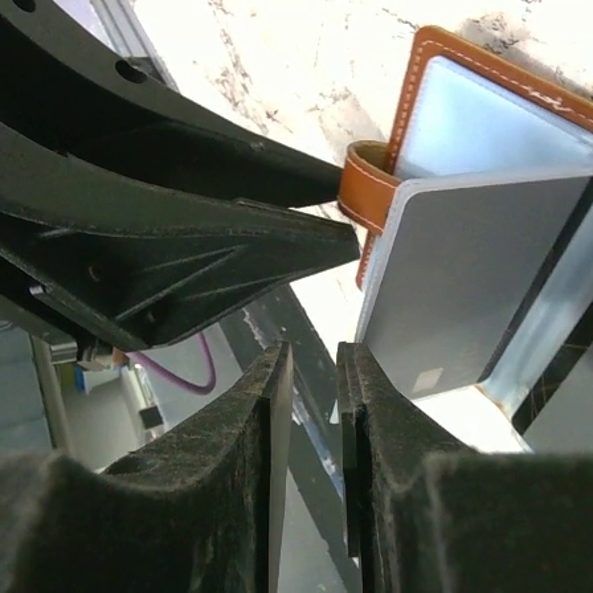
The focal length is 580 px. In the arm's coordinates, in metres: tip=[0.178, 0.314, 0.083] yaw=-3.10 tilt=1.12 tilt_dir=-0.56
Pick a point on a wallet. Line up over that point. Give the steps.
Wallet: pixel (589, 281)
Going straight down, the gripper lands at: (510, 296)
Error right in the image: about 0.036 m
Error up in the image: about 0.019 m
Image right, in the arm's axes = (cos(yaw), sin(yaw)) = (cos(-3.10), sin(-3.10)) = (-0.999, -0.042)
Image up, in the arm's axes = (-sin(yaw), cos(yaw)) = (0.042, -0.999)
Move = error right * image right + error up * image up = 0.036 * (-0.999, -0.042) + 0.019 * (0.042, -0.999) = (-0.035, -0.020) m
Goal = tip + move = (0.178, 0.314) + (-0.035, -0.020) = (0.143, 0.294) m
Length of the move = sqrt((-0.035)^2 + (-0.020)^2) = 0.040 m
Lined up already (within 0.02 m)? 0.040 >= 0.02, so no
